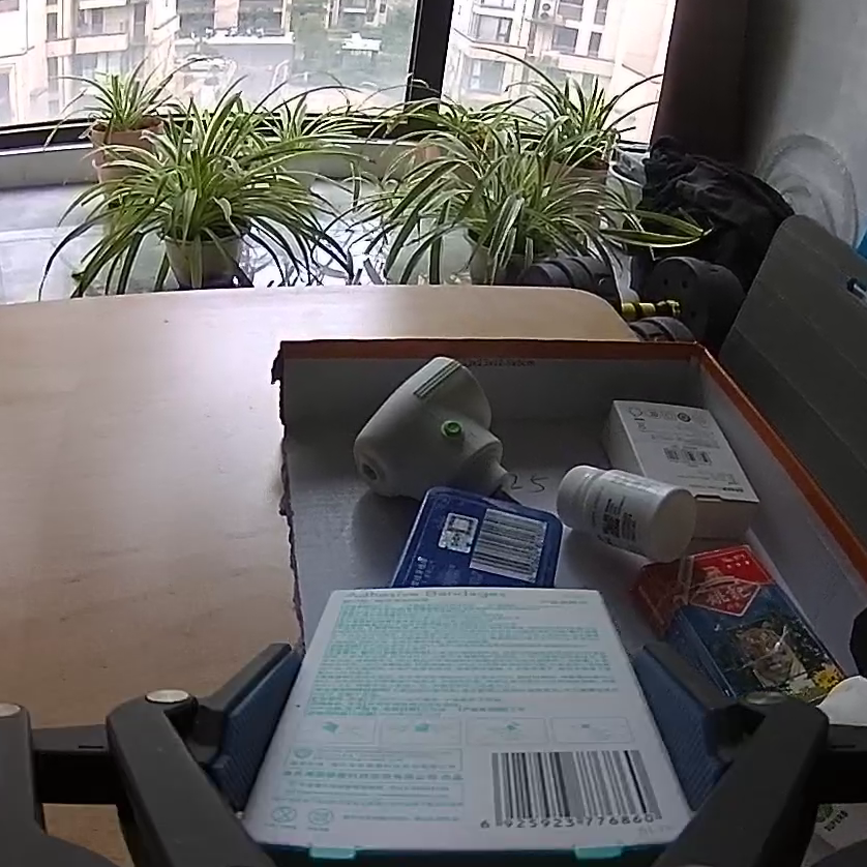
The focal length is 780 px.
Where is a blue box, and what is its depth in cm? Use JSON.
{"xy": [478, 538], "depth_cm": 29.4}
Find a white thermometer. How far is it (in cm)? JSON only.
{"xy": [421, 429], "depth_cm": 32.6}
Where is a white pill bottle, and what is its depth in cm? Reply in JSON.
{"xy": [628, 507], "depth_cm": 31.2}
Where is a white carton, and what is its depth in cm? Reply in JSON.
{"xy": [680, 450], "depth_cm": 36.9}
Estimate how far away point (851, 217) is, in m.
1.319
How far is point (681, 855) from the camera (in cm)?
6.2
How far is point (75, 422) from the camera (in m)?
0.371
